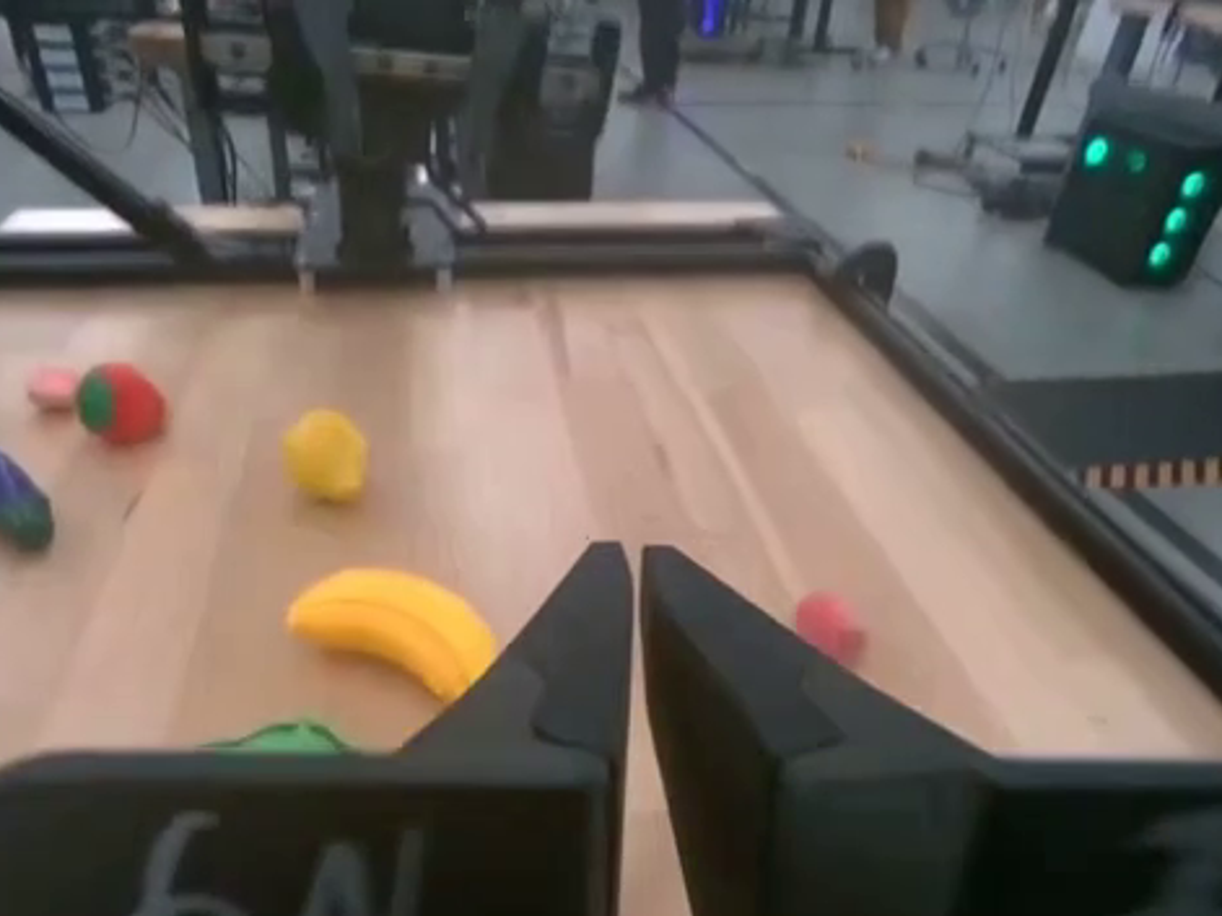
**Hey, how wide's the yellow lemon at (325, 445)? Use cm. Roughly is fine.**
Approx. 4 centimeters.

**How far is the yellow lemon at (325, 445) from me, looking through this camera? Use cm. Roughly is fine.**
Approx. 43 centimeters.

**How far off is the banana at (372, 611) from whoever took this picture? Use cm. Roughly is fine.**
Approx. 34 centimeters.

